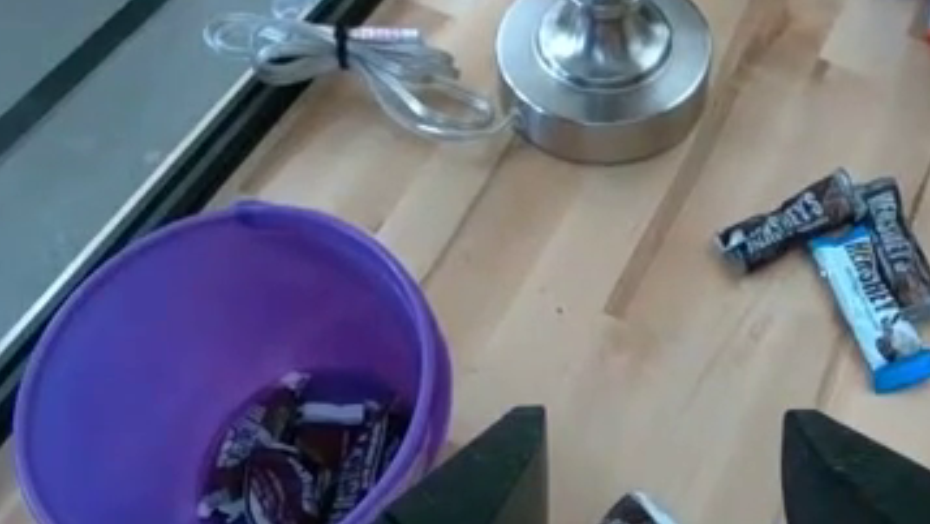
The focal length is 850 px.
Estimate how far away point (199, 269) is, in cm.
34.5
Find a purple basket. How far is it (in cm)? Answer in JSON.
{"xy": [256, 293], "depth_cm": 37.0}
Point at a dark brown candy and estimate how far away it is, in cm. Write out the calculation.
Position in the image: (754, 241)
Endpoints: (724, 256), (854, 191)
Size in the image = √((854 − 724)² + (256 − 191)²) = 145 px
Actual size ≈ 8.2 cm
Depth = focal length × actual size ÷ size in the image = 850 × 8.2 ÷ 145 = 48.1 cm
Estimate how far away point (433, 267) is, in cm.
45.3
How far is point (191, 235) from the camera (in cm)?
33.1
